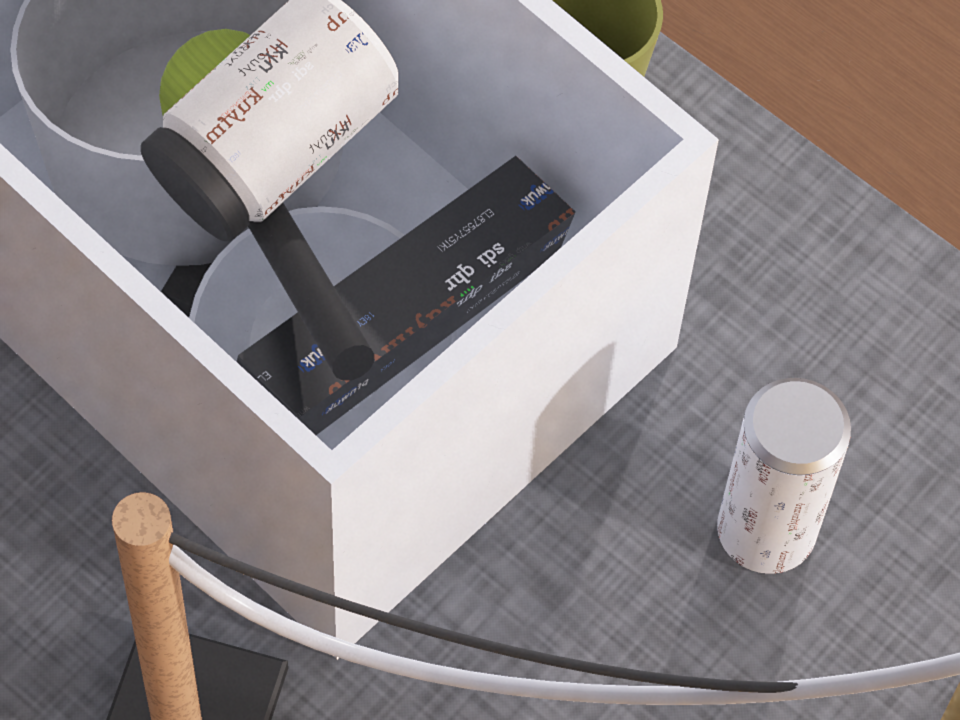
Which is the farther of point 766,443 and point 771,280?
point 771,280

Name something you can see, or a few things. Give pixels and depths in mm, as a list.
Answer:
- box (418, 291): 1479 mm
- jar (271, 115): 1418 mm

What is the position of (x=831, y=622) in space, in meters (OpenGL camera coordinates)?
(0.185, -0.138, -1.538)

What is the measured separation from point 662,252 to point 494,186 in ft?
0.349

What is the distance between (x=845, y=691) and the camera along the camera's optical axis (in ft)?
3.868

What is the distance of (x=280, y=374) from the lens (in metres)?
1.436

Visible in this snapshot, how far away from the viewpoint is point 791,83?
253.5 centimetres

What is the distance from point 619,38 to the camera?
1.635 m

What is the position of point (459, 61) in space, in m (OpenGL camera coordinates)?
(-0.011, 0.157, -1.543)

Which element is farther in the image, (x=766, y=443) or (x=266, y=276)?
(x=266, y=276)

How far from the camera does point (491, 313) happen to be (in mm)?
1365

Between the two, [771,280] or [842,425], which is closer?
[842,425]

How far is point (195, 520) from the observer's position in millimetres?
1546

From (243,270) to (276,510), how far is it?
0.588ft

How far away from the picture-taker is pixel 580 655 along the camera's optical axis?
1.525 meters

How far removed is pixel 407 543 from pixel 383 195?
25.0 cm

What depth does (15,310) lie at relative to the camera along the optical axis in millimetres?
1535

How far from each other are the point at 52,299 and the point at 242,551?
6.54 inches
